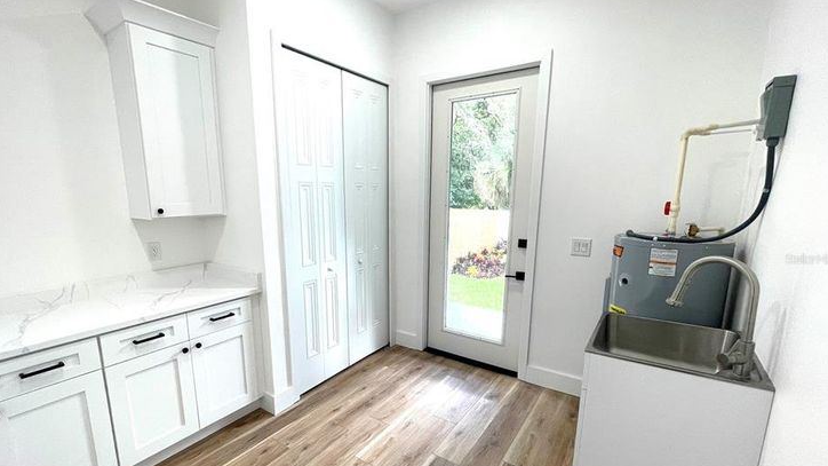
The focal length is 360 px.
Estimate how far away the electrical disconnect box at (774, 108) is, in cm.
130.6
